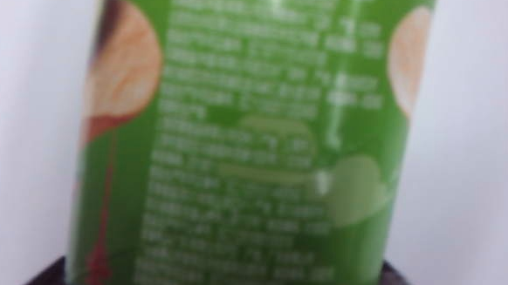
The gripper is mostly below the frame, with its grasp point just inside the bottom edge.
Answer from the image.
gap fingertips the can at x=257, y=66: 58 millimeters.
